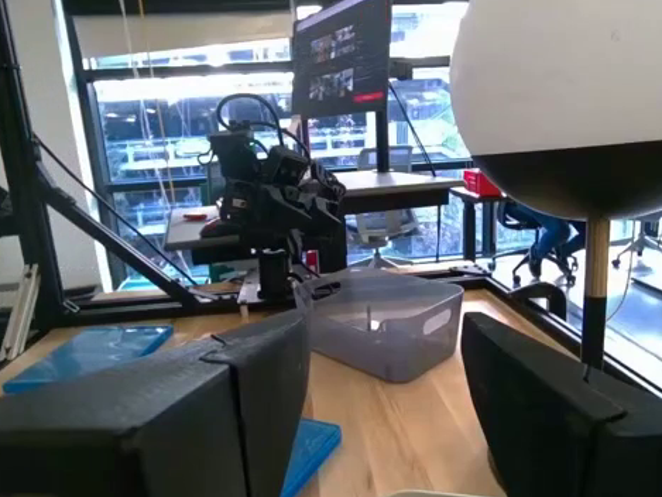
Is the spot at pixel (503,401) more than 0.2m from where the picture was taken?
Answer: no
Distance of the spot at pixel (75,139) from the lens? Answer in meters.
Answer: Its depth is about 3.08m.
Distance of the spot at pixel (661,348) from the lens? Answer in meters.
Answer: 2.35m, roughly.
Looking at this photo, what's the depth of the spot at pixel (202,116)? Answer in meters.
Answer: Estimated at 3.38m.
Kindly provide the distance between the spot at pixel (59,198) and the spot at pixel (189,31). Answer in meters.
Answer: They're about 2.95m apart.
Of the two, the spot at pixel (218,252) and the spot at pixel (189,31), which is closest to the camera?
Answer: Pretty sure it's the spot at pixel (218,252).
